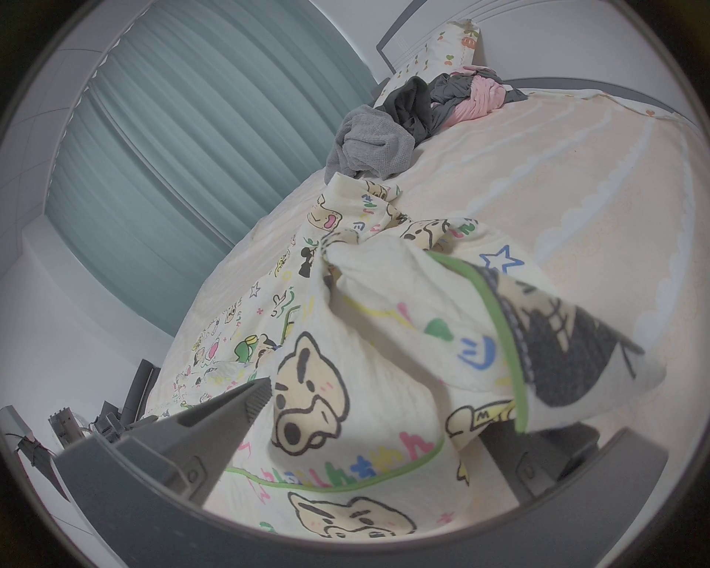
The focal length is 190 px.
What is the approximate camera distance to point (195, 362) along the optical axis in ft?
1.05

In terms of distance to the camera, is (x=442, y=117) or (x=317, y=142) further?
(x=317, y=142)

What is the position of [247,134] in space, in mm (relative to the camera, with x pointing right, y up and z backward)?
(-743, 1042, -1009)

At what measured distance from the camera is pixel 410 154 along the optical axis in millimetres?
260

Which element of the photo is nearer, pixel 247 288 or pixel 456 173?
pixel 456 173

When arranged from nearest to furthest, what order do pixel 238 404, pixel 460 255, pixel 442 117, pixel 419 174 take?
pixel 238 404 < pixel 460 255 < pixel 419 174 < pixel 442 117

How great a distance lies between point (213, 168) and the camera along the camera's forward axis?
1067 millimetres

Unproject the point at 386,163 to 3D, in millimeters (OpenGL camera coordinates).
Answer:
(49, 188, -266)

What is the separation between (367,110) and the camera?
28.0 centimetres

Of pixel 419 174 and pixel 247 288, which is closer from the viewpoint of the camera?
pixel 419 174

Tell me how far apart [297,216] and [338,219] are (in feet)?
1.17

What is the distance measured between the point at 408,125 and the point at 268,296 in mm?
388

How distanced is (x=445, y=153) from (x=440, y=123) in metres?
0.17

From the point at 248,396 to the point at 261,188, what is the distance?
1.55 m

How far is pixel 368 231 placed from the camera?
6.86 inches

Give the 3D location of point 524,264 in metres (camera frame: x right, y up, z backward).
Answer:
(0.100, 0.012, -0.090)

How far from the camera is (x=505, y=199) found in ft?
0.41

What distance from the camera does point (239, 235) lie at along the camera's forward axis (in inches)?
54.95

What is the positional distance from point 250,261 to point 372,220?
0.46 meters

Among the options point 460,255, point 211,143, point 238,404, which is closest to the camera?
point 238,404

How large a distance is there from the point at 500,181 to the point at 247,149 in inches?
60.99

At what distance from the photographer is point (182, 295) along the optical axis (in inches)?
59.97

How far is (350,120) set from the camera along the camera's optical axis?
0.32m
